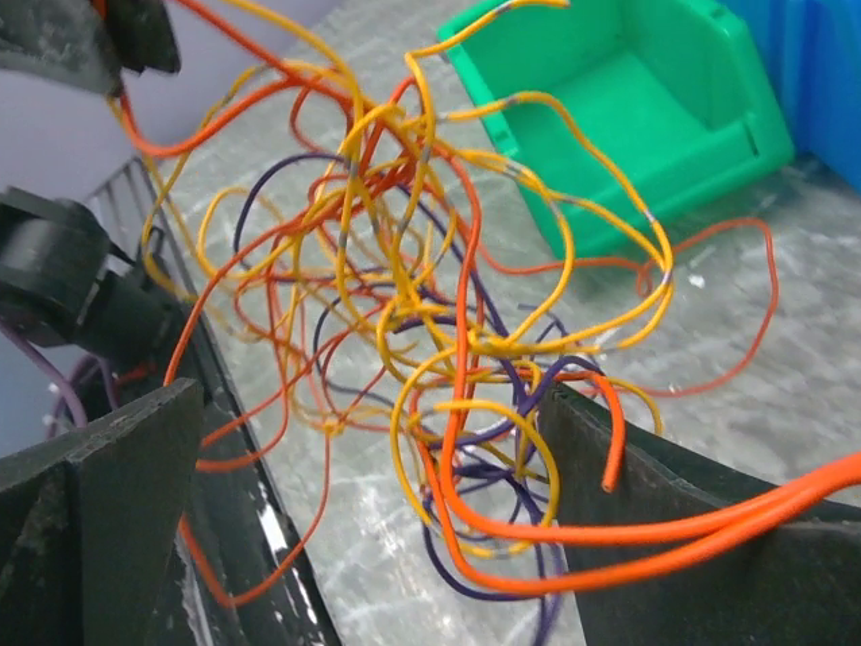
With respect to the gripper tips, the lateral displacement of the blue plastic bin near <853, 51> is 7.1 in right.
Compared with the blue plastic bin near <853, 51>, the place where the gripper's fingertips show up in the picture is lower.
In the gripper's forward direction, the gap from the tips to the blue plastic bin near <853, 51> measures 5.4 in.
